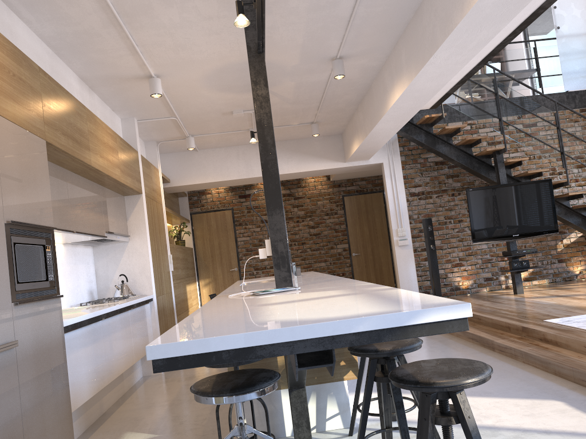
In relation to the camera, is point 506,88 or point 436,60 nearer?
point 436,60

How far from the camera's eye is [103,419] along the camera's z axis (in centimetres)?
400

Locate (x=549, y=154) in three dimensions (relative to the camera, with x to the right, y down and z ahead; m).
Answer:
(3.50, -1.00, 6.93)

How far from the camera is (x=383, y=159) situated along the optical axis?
307 inches

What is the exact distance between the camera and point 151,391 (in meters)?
4.77

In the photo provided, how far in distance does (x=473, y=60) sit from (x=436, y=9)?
75.0 inches

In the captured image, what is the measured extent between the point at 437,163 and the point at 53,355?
634 centimetres

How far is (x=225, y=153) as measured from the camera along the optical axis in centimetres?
767

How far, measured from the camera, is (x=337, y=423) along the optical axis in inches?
123

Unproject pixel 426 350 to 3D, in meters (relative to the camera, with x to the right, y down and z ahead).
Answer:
(1.33, 1.23, 5.04)

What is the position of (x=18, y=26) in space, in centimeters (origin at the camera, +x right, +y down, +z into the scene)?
(-179, -131, 332)

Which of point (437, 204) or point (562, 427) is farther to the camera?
point (437, 204)

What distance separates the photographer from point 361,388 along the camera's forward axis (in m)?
3.96

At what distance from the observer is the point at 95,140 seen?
4.18m

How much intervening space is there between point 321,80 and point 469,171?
3.20 metres

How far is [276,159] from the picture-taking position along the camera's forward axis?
2.99m

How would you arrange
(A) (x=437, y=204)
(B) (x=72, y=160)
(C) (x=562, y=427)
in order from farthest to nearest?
(A) (x=437, y=204), (B) (x=72, y=160), (C) (x=562, y=427)

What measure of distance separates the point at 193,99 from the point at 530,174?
4792 millimetres

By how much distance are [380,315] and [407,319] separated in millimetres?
67

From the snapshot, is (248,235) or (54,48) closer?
(54,48)

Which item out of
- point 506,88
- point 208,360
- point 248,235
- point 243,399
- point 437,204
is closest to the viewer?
point 208,360

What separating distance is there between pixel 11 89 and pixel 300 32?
2.22m

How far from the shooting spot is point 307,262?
9380 millimetres
